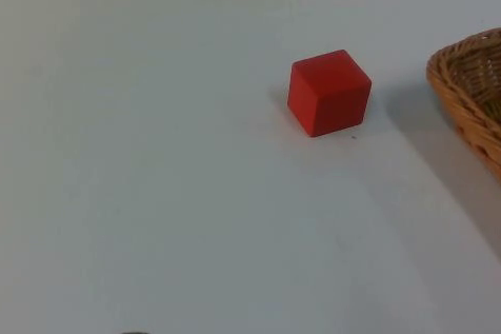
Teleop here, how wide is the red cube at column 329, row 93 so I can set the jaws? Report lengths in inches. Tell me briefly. My estimate is 2.9 inches.
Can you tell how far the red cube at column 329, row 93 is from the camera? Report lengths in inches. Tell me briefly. I'd estimate 20.6 inches.
